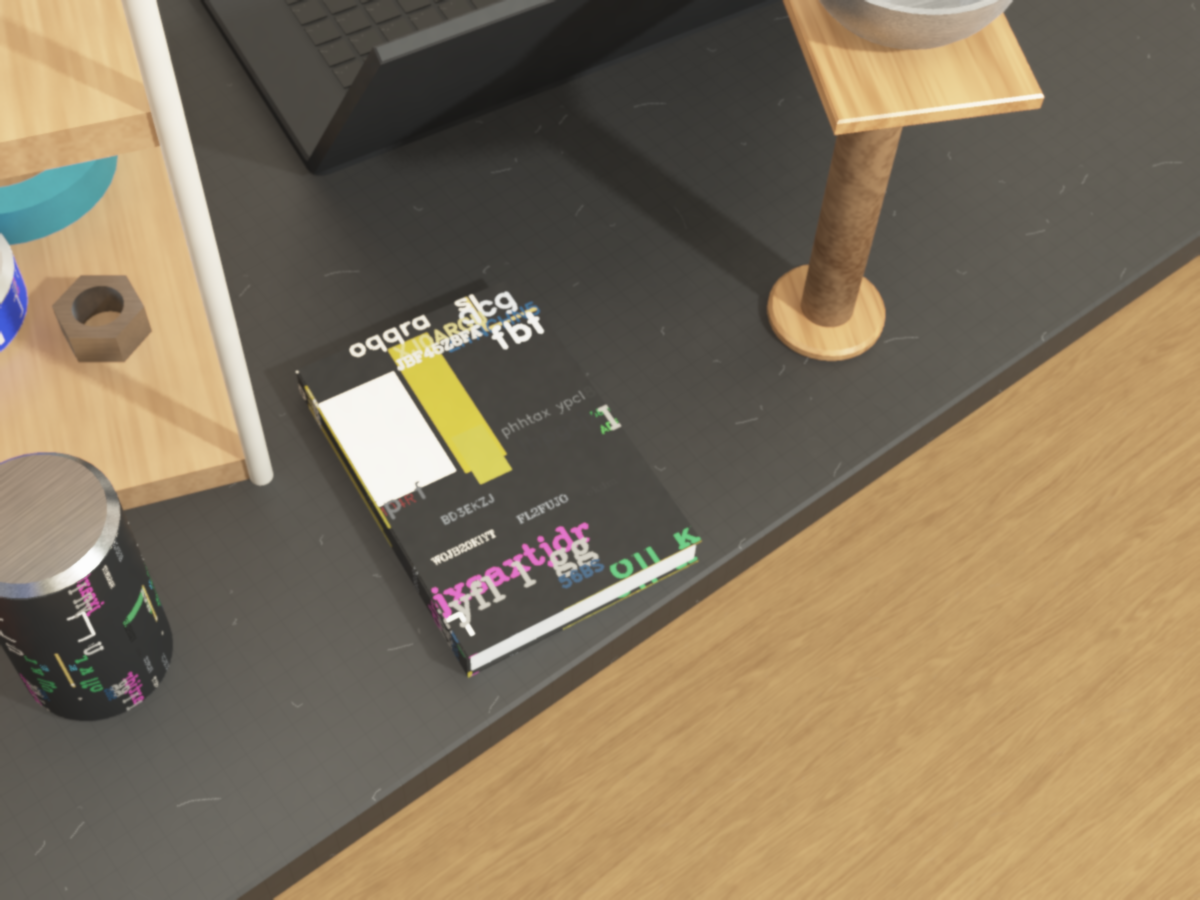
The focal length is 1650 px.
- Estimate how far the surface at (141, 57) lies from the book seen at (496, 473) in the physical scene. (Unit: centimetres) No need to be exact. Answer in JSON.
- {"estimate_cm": 28}
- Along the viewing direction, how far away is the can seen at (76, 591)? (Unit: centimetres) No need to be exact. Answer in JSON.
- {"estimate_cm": 63}
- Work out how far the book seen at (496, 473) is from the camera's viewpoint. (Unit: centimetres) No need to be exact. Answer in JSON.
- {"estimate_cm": 78}
